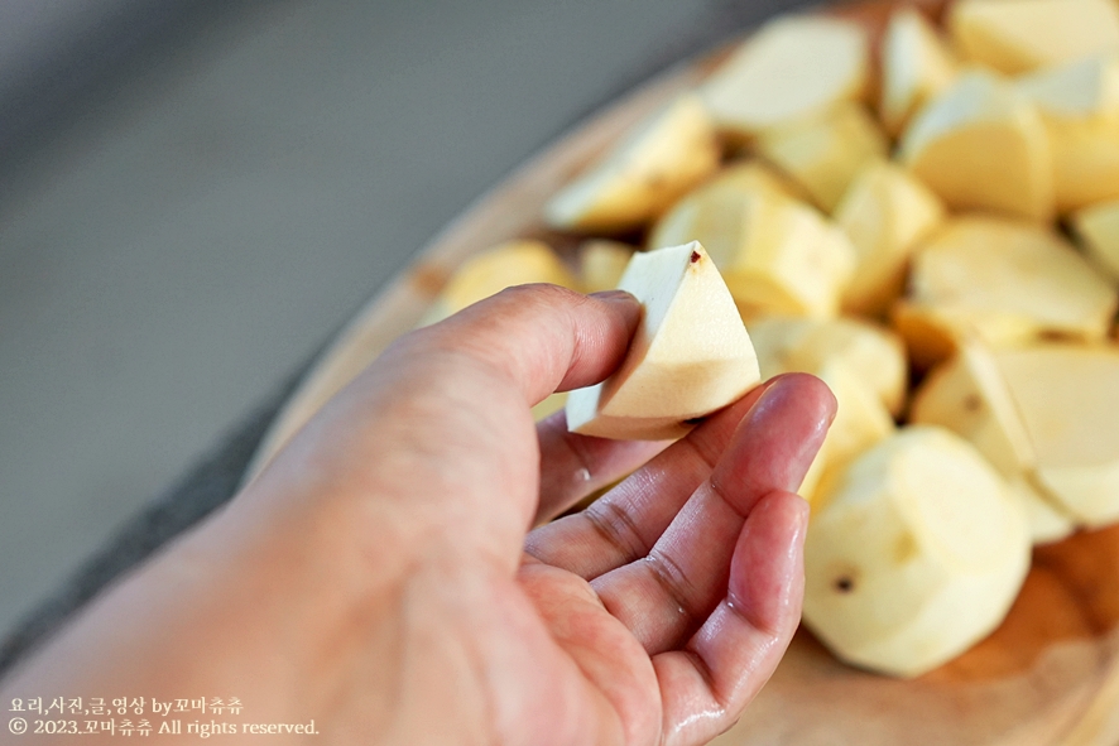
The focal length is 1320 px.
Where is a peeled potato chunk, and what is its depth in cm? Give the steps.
Position in the image: (913, 553)
Endpoints: (855, 664), (969, 444)
Size in pixels = sqrt((969 - 855)^2 + (664 - 444)^2) = 248 px
True size ≈ 5.0 cm
Depth = focal length * true size / size in pixels = 1320 * 5.0 / 248 = 26.6 cm
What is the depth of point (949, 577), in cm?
26.0
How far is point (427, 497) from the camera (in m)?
0.192
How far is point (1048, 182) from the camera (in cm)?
33.4
